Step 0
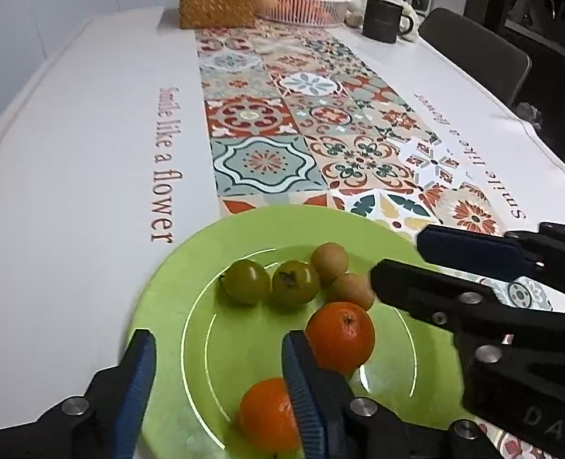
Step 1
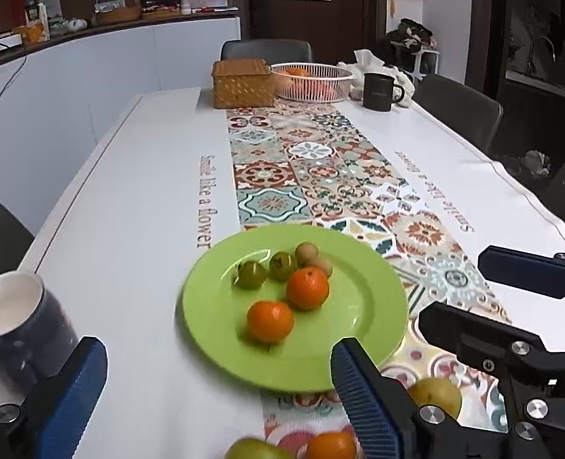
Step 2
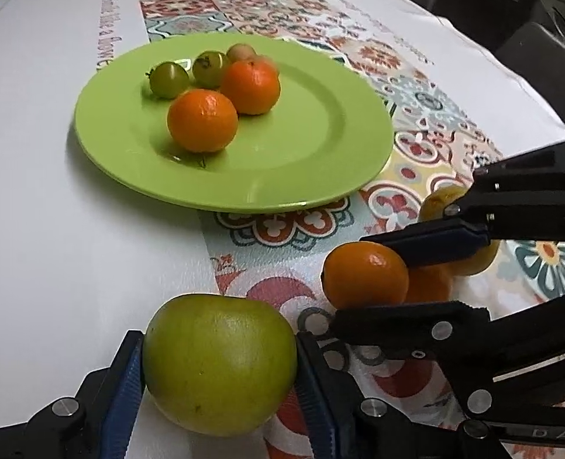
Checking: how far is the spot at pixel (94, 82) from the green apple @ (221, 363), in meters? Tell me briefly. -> Somewhere around 0.225m.
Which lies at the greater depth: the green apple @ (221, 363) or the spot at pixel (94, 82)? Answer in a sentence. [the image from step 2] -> It would be the spot at pixel (94, 82).
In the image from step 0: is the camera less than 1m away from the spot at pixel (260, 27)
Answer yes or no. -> yes
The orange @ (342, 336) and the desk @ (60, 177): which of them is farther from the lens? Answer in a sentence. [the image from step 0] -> The desk lies farther out.
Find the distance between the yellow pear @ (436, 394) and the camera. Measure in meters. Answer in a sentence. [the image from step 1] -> I'd estimate 0.226m.
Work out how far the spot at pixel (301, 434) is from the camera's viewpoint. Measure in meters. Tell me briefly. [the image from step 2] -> Estimated at 0.128m.
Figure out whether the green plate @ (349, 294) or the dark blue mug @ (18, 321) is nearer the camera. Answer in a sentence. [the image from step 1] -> Pretty sure it's the dark blue mug.
